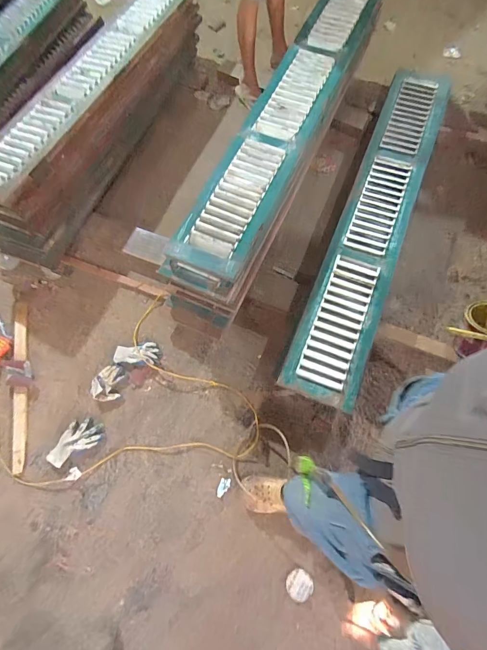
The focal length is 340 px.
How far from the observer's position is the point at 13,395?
1.36 m

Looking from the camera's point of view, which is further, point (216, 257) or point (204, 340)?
point (204, 340)

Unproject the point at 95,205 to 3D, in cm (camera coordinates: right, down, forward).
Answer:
(-68.0, -55.8, 156.3)

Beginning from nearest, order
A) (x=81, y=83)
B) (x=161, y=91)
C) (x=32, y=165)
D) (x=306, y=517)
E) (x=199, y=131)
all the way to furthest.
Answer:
(x=306, y=517) → (x=32, y=165) → (x=81, y=83) → (x=161, y=91) → (x=199, y=131)

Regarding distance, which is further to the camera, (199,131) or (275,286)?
(199,131)

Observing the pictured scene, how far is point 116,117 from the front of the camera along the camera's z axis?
1.50m

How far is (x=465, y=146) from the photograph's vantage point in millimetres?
1640

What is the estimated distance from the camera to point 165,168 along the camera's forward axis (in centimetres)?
176.0

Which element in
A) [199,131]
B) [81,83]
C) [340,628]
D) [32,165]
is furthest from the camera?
[199,131]

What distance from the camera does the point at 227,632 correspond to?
3.565 ft

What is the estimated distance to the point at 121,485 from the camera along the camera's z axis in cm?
124.9

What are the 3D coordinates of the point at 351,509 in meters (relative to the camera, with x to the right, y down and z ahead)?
(0.185, 0.314, 0.582)

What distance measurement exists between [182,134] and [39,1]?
1005mm

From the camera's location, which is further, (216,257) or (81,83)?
(81,83)

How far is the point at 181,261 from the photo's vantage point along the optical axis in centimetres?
118.0

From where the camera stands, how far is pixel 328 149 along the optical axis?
148.1cm

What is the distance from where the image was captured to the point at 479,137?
1.66m

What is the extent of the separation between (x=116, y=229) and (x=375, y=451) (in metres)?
1.50

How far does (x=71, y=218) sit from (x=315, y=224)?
1.08 meters

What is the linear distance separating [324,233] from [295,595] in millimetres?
1361

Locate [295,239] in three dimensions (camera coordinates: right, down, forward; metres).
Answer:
(0.237, -0.385, 1.483)

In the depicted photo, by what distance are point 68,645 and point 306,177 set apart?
5.983ft

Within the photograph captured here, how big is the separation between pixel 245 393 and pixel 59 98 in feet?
4.86
